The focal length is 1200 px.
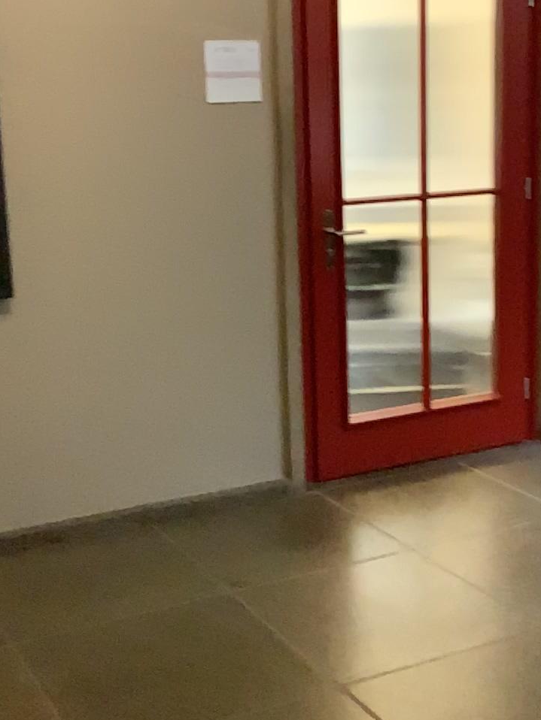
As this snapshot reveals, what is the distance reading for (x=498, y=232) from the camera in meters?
4.89

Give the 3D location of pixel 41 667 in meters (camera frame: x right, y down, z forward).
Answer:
(-0.61, 0.82, 3.28)

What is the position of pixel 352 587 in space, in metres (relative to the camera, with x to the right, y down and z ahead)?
(0.25, 0.71, 3.74)

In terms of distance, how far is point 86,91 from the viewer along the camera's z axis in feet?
13.1

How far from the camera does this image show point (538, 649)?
3272 millimetres

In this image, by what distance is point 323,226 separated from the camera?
14.7 ft

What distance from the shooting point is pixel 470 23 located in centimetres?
470

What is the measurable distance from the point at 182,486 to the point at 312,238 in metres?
1.04

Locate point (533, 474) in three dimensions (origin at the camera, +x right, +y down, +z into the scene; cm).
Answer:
(104, 46, 474)

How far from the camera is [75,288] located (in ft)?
13.5

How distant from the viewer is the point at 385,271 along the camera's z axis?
4.75 meters

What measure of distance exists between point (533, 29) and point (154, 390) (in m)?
2.14

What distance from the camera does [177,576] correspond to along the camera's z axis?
3867 mm

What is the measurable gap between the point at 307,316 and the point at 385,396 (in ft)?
1.96

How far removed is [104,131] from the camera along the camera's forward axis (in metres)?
4.05
